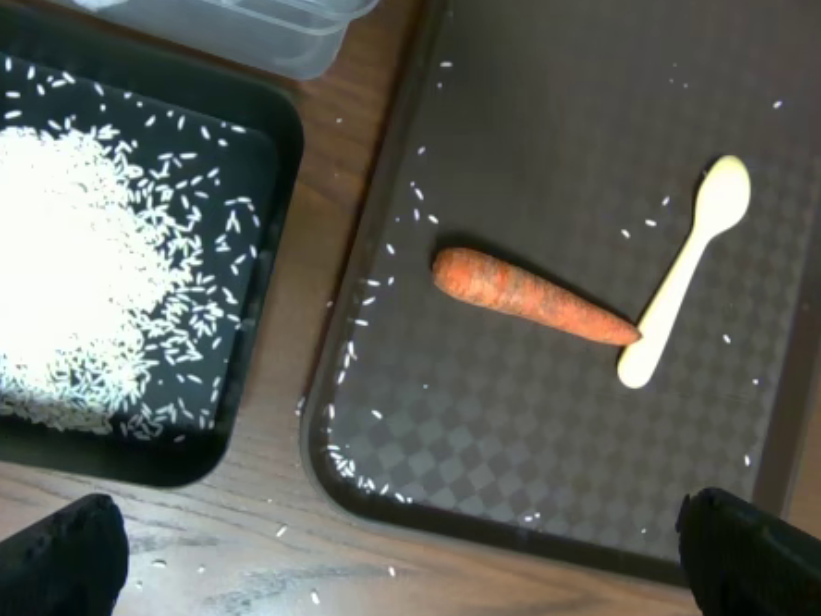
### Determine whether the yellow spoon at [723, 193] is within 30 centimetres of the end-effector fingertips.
No.

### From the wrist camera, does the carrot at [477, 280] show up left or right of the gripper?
Right.

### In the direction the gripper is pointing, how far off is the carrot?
21.4 centimetres.

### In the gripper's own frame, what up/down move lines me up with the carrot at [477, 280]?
Down by 4.9 centimetres.

